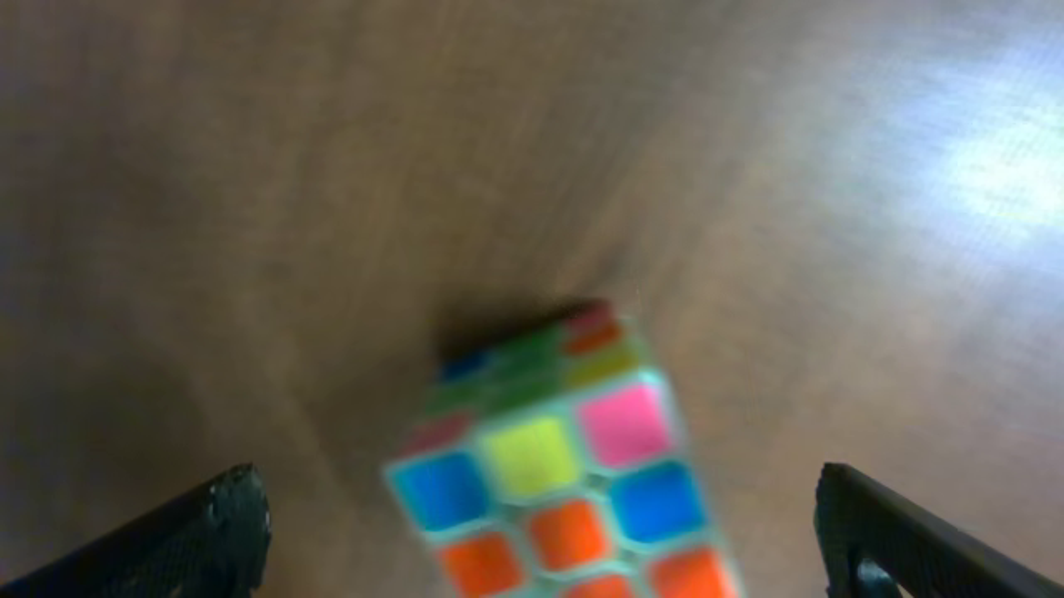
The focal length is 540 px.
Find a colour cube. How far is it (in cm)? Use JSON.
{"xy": [541, 475], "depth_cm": 10.4}
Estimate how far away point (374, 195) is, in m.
0.15
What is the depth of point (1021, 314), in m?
0.15
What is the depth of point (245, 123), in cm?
14.7
